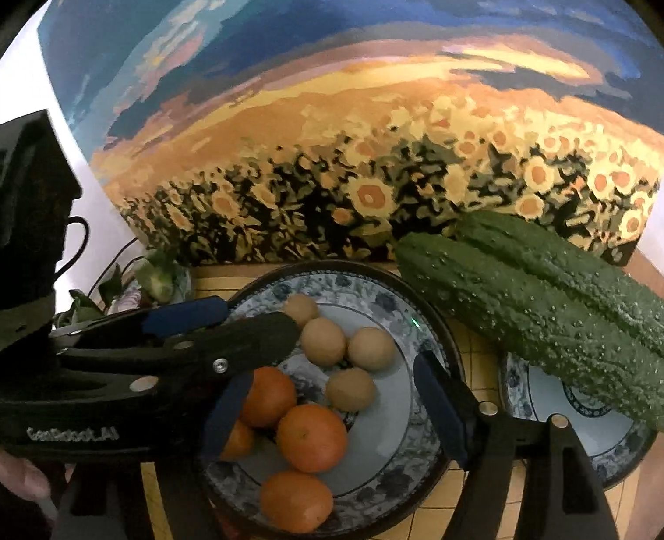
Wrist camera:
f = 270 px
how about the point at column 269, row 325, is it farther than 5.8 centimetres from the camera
Yep

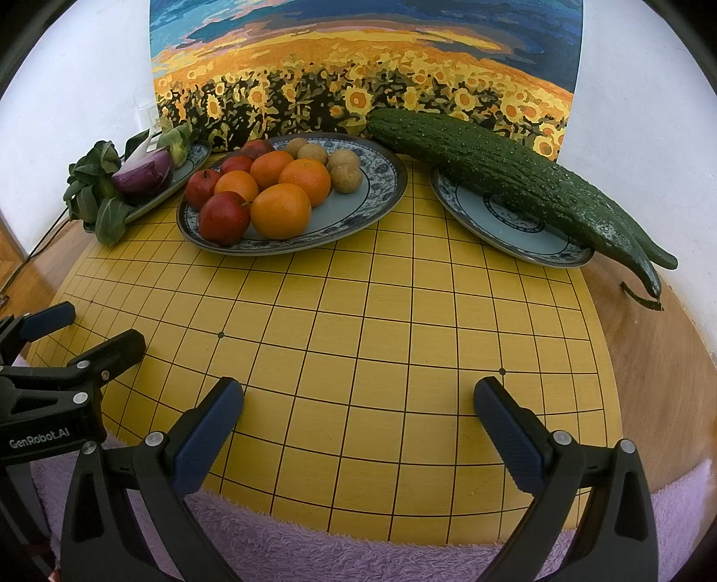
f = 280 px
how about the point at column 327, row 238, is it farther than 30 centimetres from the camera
Nope

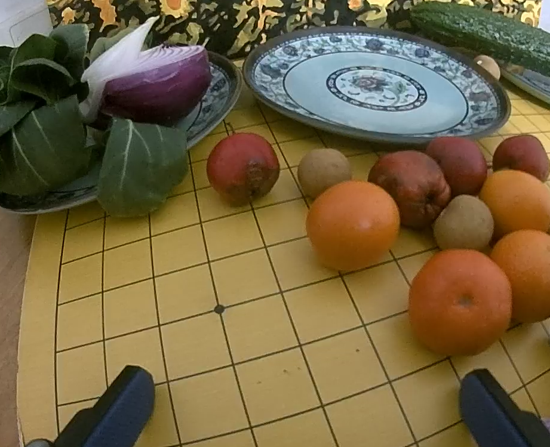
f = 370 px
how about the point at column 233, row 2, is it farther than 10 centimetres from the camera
Yep

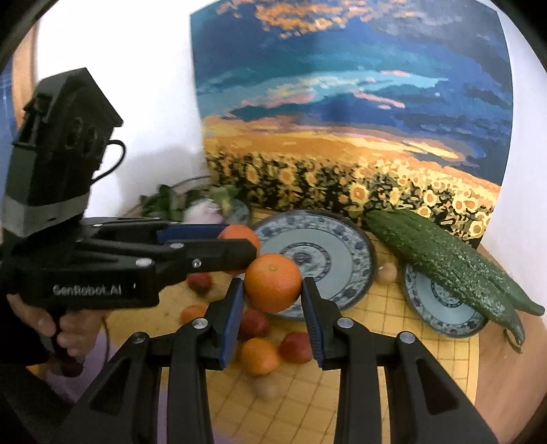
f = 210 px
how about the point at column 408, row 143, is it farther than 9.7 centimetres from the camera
Yep

